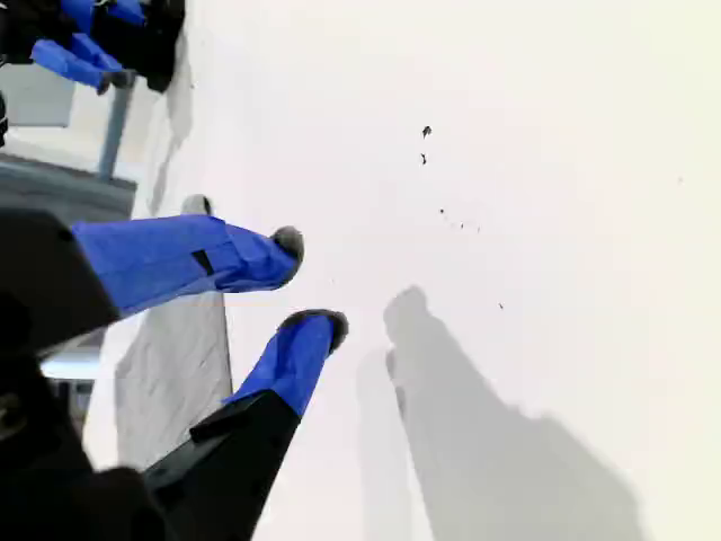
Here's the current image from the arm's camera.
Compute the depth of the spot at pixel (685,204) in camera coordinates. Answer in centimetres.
8.9 centimetres.

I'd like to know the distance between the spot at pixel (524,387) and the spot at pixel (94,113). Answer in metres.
2.373 metres.

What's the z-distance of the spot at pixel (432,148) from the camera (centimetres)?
15.2 centimetres.

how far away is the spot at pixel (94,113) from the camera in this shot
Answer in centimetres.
208.6 centimetres.

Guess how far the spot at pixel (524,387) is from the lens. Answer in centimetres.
11.3 centimetres.

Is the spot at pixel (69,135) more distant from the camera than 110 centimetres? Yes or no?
Yes.

